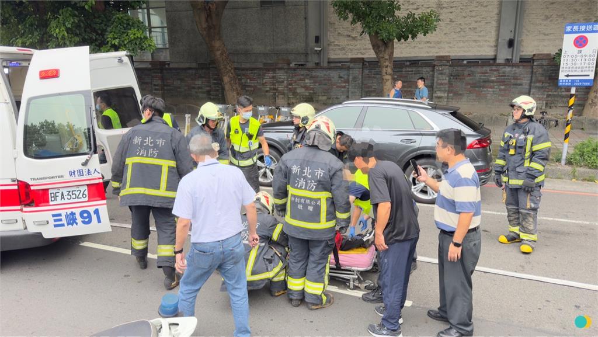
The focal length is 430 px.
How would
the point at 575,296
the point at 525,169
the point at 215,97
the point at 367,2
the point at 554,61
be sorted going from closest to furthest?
the point at 575,296, the point at 525,169, the point at 367,2, the point at 554,61, the point at 215,97

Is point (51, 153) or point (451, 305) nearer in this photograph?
point (451, 305)

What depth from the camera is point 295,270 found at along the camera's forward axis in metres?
4.13

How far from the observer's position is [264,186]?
8414mm

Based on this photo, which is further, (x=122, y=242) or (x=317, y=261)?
(x=122, y=242)

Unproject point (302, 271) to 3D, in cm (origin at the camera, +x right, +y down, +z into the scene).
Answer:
(3, 98, 414)

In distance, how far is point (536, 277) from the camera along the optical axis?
4.73 metres

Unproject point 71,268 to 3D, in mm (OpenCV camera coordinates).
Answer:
(-2619, 1150, 5008)

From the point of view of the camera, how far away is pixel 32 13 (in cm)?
1024

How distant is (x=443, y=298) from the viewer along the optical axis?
3895 mm

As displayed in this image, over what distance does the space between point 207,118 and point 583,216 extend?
18.8 feet

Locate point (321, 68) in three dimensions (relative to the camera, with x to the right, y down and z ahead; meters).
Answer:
(0.81, -3.61, 15.73)

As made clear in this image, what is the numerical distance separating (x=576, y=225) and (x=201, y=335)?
5450mm

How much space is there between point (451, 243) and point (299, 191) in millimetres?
1345

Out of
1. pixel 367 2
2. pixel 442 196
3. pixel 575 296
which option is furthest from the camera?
pixel 367 2

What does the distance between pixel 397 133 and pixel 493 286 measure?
132 inches

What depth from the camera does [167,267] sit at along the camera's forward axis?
14.9ft

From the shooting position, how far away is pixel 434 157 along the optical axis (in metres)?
7.18

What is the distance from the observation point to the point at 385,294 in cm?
366

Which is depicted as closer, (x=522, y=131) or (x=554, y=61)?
(x=522, y=131)

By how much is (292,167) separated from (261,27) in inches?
604

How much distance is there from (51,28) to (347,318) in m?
9.42

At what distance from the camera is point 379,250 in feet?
12.3
